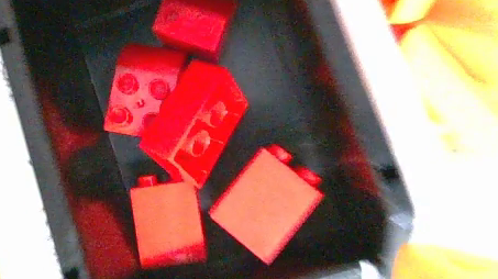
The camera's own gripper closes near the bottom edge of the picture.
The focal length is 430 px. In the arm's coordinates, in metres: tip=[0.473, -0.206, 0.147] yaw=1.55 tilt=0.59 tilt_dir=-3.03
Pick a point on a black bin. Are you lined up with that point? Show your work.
Black bin: at (30, 120)
Going straight down, the gripper lands at: (212, 216)
Offset right in the picture ≈ -0.063 m
Offset up in the picture ≈ 0.039 m
Picture right, in the arm's axes = (cos(yaw), sin(yaw)) = (cos(1.55), sin(1.55)) = (0.021, 1.000)
Picture up, in the arm's axes = (-sin(yaw), cos(yaw)) = (-1.000, 0.021)
Move = offset right · picture right + offset up · picture up = -0.063 · (0.021, 1.000) + 0.039 · (-1.000, 0.021) = (-0.040, -0.062) m
Target = tip + move = (0.473, -0.206) + (-0.040, -0.062) = (0.433, -0.268) m
Distance to move = √((-0.040)² + (-0.062)²) = 0.074 m
Lined up (within 0.02 m)? 0.074 ≥ 0.02, so no
